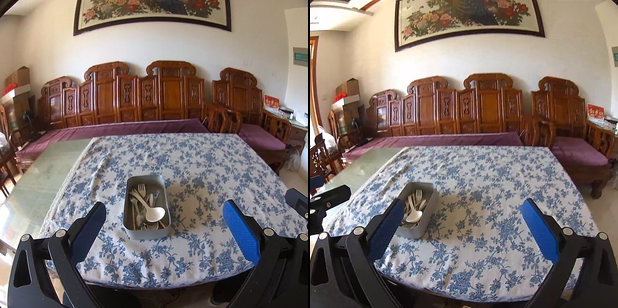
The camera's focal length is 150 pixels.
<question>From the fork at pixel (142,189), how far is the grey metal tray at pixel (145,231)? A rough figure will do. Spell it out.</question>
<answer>nineteen centimetres</answer>
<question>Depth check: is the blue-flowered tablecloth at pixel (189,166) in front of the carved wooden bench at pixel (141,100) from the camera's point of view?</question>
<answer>yes</answer>
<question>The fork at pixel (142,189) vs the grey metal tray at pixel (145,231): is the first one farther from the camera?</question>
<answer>yes</answer>
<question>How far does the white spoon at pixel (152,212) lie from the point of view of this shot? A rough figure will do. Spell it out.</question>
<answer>thirty-nine centimetres</answer>
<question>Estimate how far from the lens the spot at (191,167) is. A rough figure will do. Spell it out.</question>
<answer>sixty-one centimetres</answer>
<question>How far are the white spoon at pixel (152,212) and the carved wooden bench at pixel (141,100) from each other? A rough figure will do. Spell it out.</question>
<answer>one hundred thirty centimetres</answer>
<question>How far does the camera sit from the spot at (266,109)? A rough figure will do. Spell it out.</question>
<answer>one hundred thirty-nine centimetres</answer>
